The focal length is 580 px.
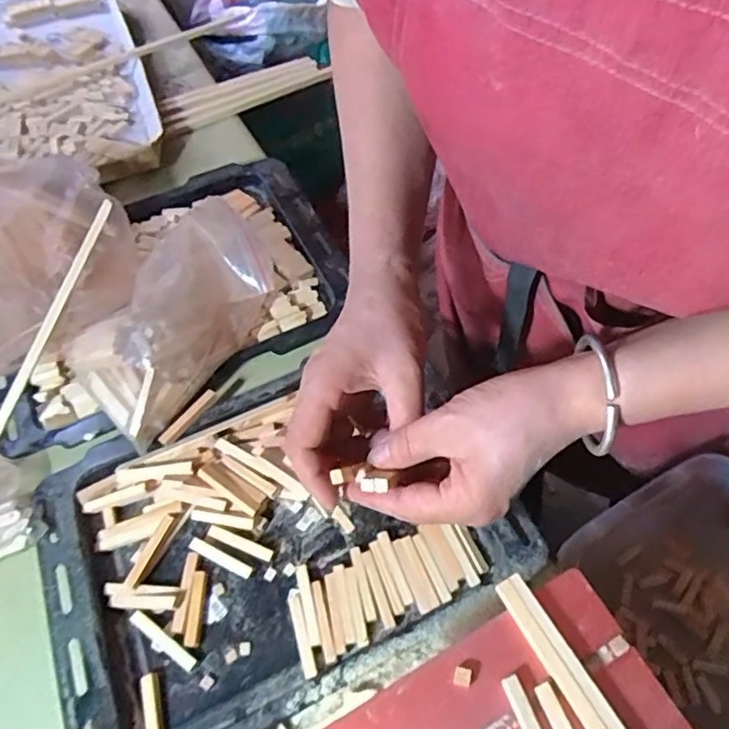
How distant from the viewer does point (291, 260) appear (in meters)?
0.620

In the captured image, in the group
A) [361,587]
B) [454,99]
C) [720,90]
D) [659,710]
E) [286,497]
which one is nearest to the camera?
[720,90]

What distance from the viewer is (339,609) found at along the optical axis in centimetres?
44.4

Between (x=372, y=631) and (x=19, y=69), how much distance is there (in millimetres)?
866

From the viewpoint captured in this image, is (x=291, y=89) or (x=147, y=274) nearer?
(x=147, y=274)

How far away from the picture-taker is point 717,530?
1.683 feet

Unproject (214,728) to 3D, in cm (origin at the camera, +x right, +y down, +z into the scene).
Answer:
(-10.2, 25.4, 41.8)

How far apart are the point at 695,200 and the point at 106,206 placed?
492 mm

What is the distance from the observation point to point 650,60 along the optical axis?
0.185m

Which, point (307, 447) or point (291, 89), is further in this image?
point (291, 89)

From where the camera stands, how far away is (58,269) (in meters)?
0.563

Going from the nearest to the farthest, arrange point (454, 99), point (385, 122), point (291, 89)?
point (454, 99)
point (385, 122)
point (291, 89)

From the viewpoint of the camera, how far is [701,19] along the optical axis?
16.4 centimetres

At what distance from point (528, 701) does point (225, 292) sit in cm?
40.3

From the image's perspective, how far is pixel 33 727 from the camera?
441 millimetres

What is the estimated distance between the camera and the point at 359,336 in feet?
1.155

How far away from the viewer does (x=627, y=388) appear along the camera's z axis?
29.4cm

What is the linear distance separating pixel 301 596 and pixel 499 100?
37.4cm

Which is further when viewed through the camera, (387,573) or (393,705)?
(387,573)

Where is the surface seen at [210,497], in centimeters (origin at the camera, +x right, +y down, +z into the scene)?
(-12.3, 10.9, 49.1)

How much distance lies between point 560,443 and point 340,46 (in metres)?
0.291

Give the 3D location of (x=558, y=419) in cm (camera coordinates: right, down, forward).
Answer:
(10.5, 3.0, 30.4)

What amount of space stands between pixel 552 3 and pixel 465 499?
23.4cm
